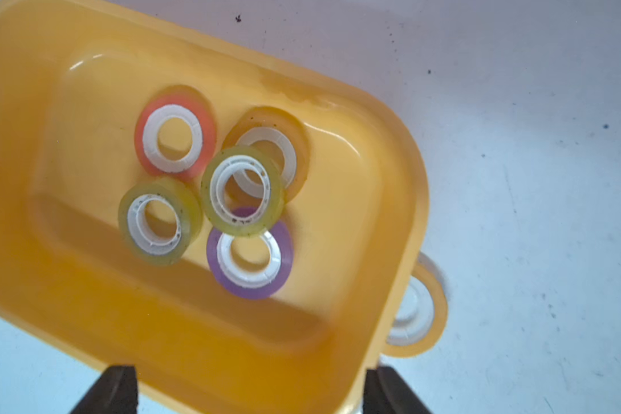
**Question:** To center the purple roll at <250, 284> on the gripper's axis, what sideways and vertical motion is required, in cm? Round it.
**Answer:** 1 to the left, 8 down

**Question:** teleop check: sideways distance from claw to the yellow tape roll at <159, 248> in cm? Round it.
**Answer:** 6 to the left

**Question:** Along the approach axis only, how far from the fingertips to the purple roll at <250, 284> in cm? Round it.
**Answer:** 12

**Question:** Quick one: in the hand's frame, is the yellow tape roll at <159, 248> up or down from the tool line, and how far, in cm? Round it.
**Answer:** 6 down

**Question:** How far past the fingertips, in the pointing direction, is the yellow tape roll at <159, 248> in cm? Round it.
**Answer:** 13

